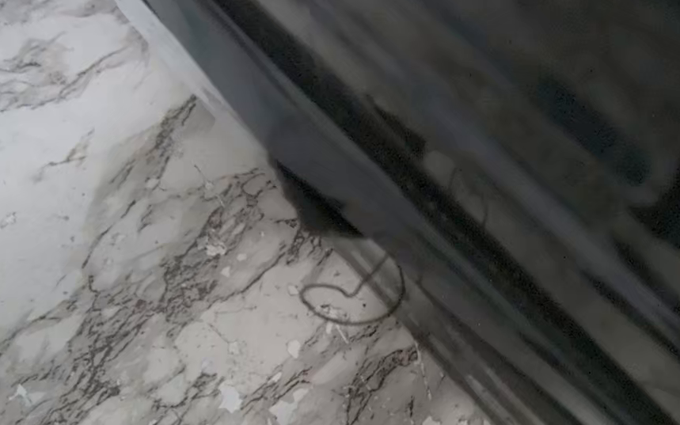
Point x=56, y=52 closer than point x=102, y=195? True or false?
false
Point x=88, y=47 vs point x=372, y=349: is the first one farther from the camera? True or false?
true
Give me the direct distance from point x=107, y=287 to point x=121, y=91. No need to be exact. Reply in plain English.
Between point x=107, y=287 and point x=121, y=91, the distance is 10 centimeters.
